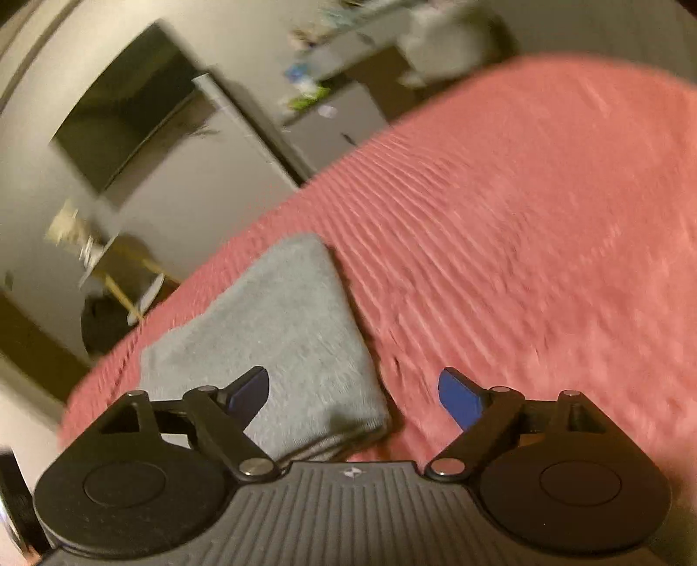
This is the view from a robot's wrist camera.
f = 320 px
I need to know which of the surface at (445, 379) and the surface at (142, 142) is farther from the camera. -> the surface at (142, 142)
Find the depth of the surface at (216, 60). Use m. -> 1.280 m
What is the distance between the camera and the surface at (485, 214)? Use m. -> 0.268 m
What distance is the surface at (375, 53) from the camera at? Use m. -> 1.143 m
What depth would a depth sensor at the camera report for the surface at (240, 458)? Use m. -> 0.059 m
Guess how far the surface at (431, 356) is from the lens. Use m. -> 0.211 m
